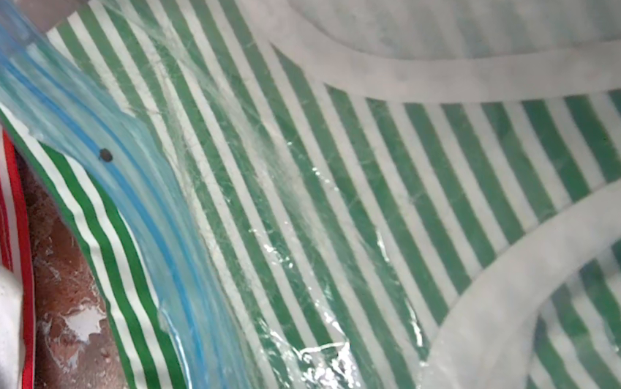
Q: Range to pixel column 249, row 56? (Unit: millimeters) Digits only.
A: 181
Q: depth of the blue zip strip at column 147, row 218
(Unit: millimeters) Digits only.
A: 175
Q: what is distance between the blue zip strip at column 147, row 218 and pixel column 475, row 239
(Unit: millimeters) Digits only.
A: 108
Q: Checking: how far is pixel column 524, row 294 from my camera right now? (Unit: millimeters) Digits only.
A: 182
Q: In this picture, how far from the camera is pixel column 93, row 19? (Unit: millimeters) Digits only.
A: 177
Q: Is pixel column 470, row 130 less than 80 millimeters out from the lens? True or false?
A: false
